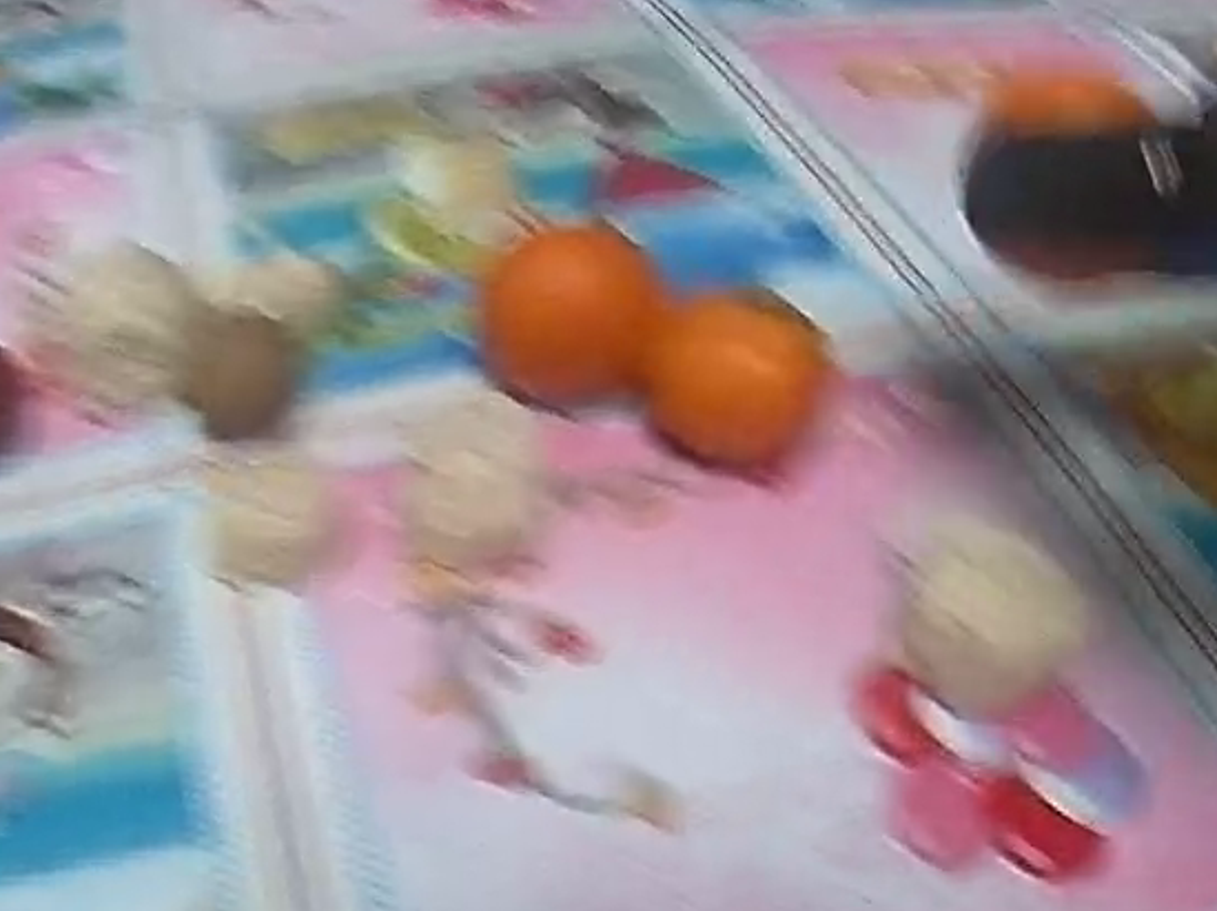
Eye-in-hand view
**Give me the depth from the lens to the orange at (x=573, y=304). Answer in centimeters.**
21 cm from the camera.

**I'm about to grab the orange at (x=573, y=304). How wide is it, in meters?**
Best guess: 0.03 m.

